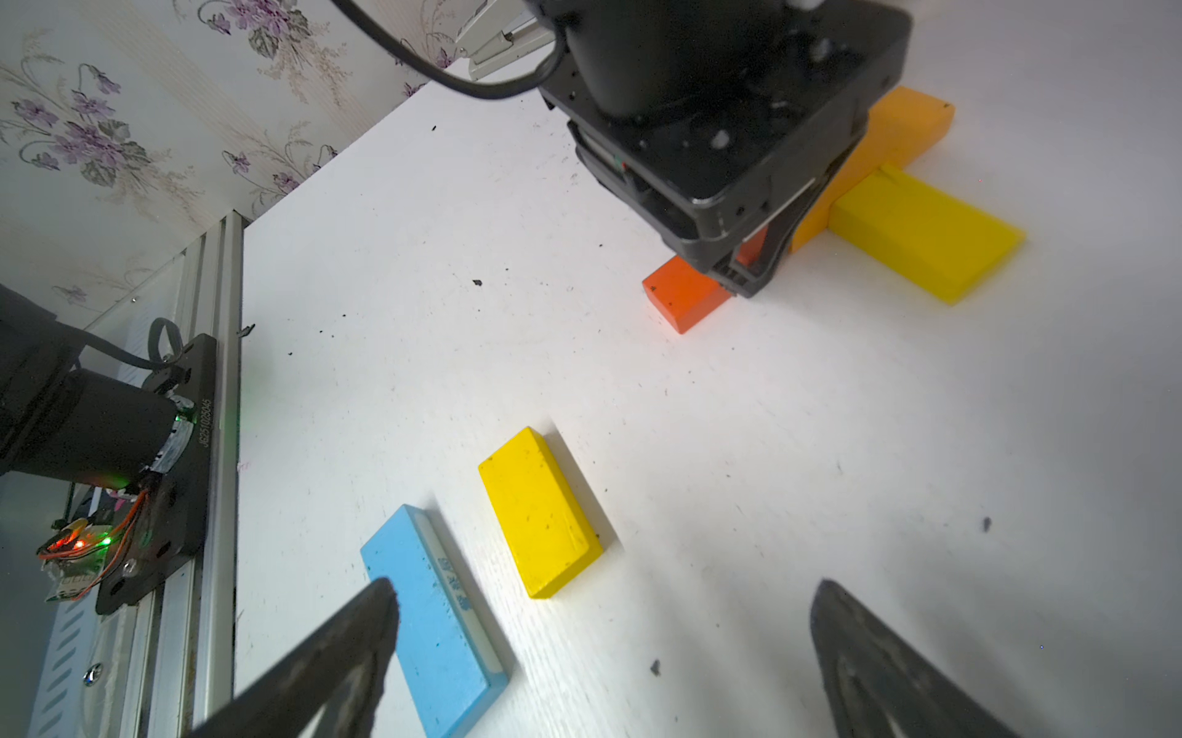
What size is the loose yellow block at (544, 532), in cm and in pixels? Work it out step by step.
Real size ≈ 6.1 cm
Edge pixels: (499, 448), (571, 580)
Size in the image = √((571 - 499)² + (580 - 448)²) = 150 px
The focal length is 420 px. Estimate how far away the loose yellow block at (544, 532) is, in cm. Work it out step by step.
Depth = focal length × real size / size in the image = 420 × 6.1 / 150 = 17.1 cm
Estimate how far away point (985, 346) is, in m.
0.151
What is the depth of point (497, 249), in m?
0.277
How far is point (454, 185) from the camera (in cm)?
33.4
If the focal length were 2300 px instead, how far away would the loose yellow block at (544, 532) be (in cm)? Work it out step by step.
Depth = focal length × real size / size in the image = 2300 × 6.1 / 150 = 93.5 cm
